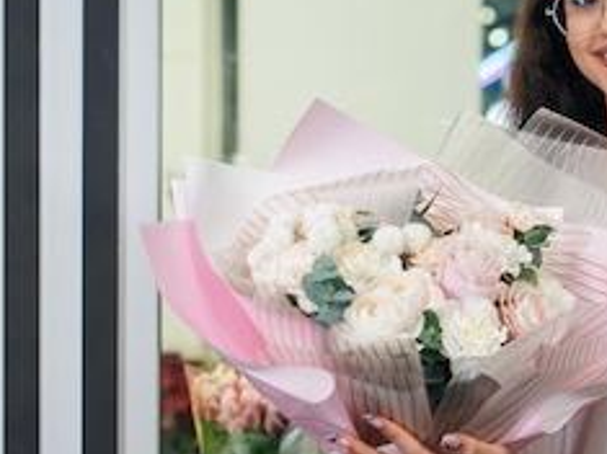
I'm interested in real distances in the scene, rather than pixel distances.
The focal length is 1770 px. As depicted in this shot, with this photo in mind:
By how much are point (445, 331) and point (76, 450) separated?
2.96 ft

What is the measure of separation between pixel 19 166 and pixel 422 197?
2.61ft

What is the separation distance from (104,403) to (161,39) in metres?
0.48

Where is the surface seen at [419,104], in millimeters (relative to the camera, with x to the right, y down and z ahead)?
(160, -169, 2438)

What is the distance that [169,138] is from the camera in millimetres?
2367

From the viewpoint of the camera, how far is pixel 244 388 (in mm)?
2361

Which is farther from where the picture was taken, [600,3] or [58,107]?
[58,107]

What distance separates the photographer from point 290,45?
243 cm

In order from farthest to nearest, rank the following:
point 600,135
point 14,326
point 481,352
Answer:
1. point 14,326
2. point 600,135
3. point 481,352

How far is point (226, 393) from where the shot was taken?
237 centimetres

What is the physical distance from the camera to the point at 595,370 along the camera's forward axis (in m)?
1.64

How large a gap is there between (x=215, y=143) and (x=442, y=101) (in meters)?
0.32

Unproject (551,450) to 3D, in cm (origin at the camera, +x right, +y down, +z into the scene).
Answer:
(25, 23, 180)

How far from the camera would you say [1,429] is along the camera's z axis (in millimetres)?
2302

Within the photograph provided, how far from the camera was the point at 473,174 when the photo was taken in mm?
1723

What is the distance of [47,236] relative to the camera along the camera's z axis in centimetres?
231

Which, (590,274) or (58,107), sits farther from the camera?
(58,107)

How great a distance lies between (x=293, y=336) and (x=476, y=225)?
20 centimetres

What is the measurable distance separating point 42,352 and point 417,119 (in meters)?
0.59

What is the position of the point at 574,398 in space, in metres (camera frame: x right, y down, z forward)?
(0.25, 0.16, 1.65)

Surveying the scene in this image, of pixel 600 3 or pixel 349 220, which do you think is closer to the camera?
pixel 349 220

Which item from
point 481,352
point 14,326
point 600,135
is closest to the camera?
point 481,352

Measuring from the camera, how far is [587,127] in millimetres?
1897
